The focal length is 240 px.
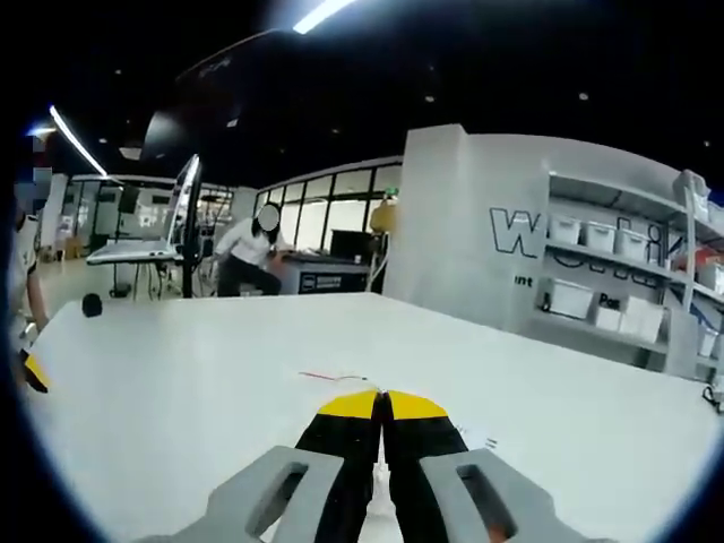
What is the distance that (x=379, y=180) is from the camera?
12.764 feet

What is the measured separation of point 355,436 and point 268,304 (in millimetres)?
641

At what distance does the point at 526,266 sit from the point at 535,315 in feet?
2.290

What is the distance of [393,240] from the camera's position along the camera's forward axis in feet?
9.507

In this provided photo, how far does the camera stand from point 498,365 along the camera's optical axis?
446 mm

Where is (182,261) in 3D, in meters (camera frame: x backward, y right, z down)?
(-0.545, -0.589, -0.062)

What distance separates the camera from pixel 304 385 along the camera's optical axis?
30.1 cm

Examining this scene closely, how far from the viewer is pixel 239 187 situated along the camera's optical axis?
177.99 inches

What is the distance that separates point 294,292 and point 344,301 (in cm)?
150.9

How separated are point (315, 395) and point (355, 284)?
2.435 meters

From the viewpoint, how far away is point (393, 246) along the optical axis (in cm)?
290.0

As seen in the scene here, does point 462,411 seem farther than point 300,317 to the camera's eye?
No

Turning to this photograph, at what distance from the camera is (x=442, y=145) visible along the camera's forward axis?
247.3 centimetres

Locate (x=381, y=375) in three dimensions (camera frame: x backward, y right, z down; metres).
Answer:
(-0.369, 0.008, 0.152)

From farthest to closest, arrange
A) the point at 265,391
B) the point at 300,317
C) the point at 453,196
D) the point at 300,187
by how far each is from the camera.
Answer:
the point at 300,187 > the point at 453,196 > the point at 300,317 > the point at 265,391

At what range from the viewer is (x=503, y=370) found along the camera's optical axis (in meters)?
0.424

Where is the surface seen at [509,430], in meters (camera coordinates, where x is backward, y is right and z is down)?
(-0.235, 0.176, 0.197)

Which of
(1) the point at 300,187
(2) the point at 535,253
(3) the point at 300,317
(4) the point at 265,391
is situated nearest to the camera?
(4) the point at 265,391

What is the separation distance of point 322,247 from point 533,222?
12.190 ft

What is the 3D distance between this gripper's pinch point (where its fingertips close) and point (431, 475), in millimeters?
82

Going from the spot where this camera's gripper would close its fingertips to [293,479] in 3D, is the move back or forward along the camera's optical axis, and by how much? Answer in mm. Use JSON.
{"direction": "back", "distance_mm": 81}

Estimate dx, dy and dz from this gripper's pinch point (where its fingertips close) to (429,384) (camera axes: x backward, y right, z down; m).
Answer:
(-0.228, 0.074, 0.110)

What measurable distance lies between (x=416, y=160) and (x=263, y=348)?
9.571ft

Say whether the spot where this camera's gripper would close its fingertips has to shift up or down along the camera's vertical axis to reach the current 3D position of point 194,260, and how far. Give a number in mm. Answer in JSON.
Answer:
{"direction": "up", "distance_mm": 124}

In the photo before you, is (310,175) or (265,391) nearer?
(265,391)

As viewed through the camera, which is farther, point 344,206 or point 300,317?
point 344,206

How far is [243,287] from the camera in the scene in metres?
2.018
